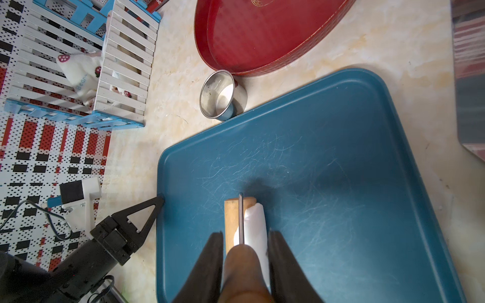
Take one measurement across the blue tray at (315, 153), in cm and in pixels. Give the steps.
Physical span ≈ 38.9 cm
Opposite edges: (157, 185), (423, 185)
Span in the image = 423 - 157 = 266 px
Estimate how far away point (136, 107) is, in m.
0.433
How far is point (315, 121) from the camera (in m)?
0.197
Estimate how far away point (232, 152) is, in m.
0.258
